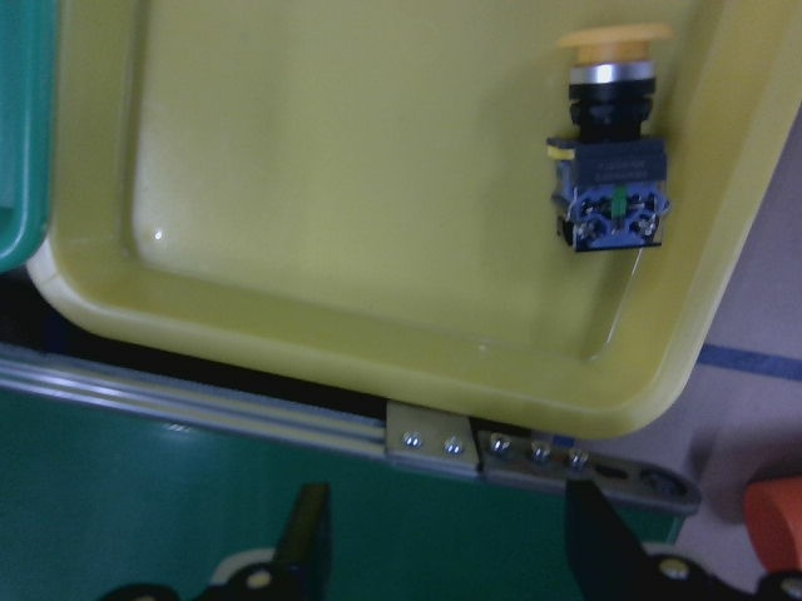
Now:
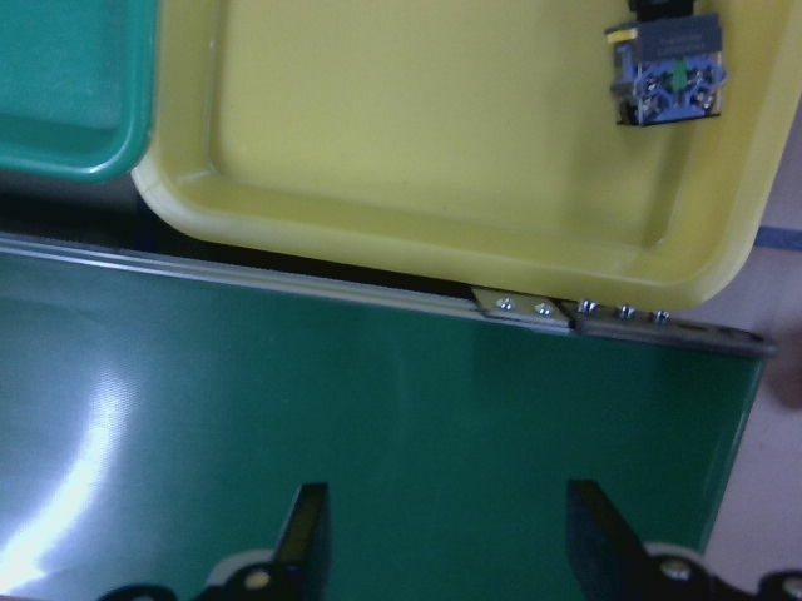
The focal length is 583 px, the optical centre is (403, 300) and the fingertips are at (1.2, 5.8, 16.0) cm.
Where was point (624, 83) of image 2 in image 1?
[564, 197]
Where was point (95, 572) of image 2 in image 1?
out of view
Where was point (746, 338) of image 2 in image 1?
[668, 488]
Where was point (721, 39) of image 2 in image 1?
[666, 167]
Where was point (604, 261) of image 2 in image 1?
[533, 379]
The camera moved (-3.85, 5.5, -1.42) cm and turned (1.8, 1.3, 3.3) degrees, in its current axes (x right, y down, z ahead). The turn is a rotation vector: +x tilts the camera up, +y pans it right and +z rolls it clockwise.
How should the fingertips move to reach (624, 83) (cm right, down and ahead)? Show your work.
Same point in image 1: (564, 197)
Lens distortion: small
Without the rotation = (564, 197) rotated by (-1.8, -1.3, -3.3) degrees = (543, 208)
Disparity in y = 208 - 83 = 125 px
Pixels from centre = 208 - 300 = -92 px
Depth = (focal length · move down - pixels from centre · move ahead) / disparity = (583 · 5.5 - (-92) · (-1.42)) / 125 = (3206.5 - 130.64) / 125 = 3075.86 / 125 = 24.6 cm
Right of the camera = (x - centre x) · depth / focal length = (624 - 403) · 24.6 / 583 = 9.3 cm
Down from the camera = (y - centre y) · depth / focal length = (83 - 300) · 24.6 / 583 = -9.2 cm
Offset = (right, down, depth) - fingertips = (9.3, -9.2, 24.6) - (1.2, 5.8, 16.0) = (8.1, -15.0, 8.6) cm
Would closing now pinch that exact spot? no
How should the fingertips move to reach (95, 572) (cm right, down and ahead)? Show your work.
Same point in image 1: out of view, so can't triangulate
Depth by eye ≈ 24.2 cm
Right of the camera = (x - centre x) · depth / focal length = (95 - 403) · 24.2 / 583 = -12.8 cm
Down from the camera = (y - centre y) · depth / focal length = (572 - 300) · 24.2 / 583 = 11.3 cm
Offset = (right, down, depth) - fingertips = (-12.8, 11.3, 24.2) - (1.2, 5.8, 16.0) = (-14.0, 5.5, 8.2) cm
Would closing now pinch that exact spot? no
